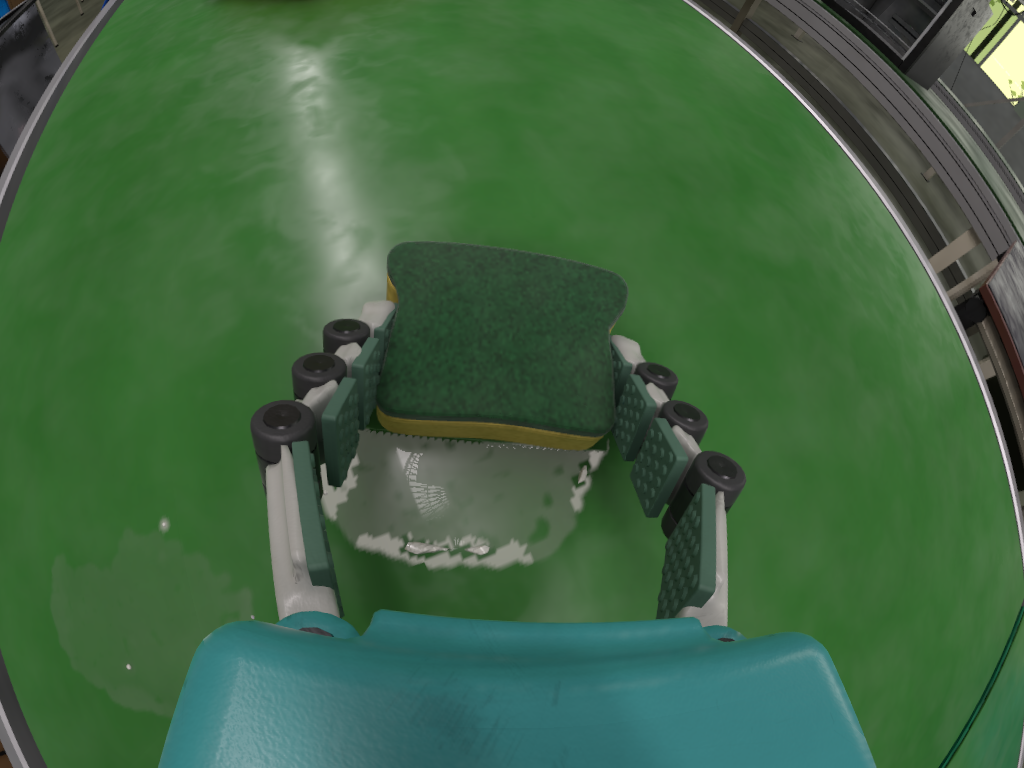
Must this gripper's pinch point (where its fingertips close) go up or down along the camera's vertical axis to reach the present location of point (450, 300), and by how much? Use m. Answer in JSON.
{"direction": "up", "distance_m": 0.021}

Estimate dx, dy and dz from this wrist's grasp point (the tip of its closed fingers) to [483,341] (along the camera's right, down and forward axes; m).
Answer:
(-0.006, -0.007, -0.007)

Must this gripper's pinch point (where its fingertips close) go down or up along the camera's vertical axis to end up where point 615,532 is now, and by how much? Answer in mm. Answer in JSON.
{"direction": "down", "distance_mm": 65}

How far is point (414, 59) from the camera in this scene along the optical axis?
0.799ft

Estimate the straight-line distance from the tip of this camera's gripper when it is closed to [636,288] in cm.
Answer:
9.1

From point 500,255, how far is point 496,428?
2.47 inches

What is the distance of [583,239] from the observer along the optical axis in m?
0.206

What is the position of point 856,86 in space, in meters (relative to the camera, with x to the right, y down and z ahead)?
(3.389, -2.926, 2.641)

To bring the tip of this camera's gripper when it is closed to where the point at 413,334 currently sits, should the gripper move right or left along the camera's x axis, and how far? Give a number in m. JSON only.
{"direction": "left", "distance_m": 0.028}

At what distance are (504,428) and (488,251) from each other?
0.212 feet

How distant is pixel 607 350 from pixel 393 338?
7.2 centimetres

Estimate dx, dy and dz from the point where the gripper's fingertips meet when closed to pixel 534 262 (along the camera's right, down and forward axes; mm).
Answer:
(12, -38, 8)

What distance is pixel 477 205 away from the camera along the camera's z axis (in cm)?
20.3

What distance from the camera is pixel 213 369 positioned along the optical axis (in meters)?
0.154

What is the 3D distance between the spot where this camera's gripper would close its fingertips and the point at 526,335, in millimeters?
13

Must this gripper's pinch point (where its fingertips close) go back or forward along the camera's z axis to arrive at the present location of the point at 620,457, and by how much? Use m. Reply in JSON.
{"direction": "forward", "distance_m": 0.022}

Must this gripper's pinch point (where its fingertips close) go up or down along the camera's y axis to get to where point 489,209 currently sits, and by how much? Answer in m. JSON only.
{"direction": "up", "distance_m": 0.079}

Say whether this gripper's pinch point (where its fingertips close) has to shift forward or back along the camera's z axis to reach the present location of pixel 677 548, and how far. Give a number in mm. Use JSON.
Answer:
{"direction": "back", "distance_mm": 60}

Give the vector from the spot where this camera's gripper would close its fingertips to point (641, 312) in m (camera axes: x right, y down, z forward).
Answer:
(0.064, -0.027, 0.048)

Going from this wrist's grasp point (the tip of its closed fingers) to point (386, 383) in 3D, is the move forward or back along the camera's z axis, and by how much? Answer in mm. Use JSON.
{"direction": "back", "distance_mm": 18}
